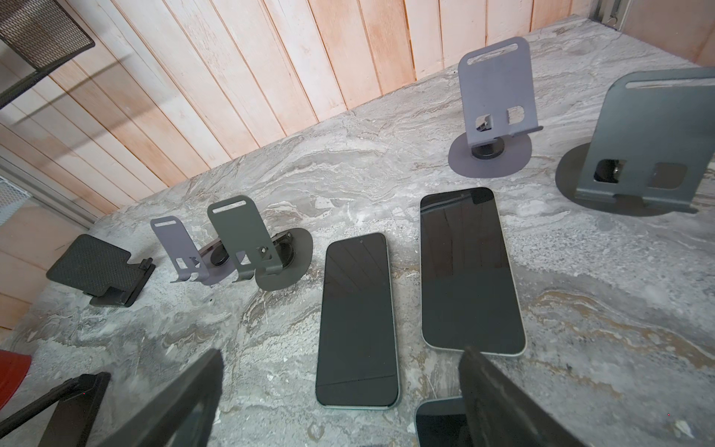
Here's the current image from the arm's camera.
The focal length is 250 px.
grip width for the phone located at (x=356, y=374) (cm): 7.0
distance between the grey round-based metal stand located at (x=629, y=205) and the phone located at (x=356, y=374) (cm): 25.6
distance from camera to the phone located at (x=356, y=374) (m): 0.203
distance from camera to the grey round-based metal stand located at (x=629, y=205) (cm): 20.2
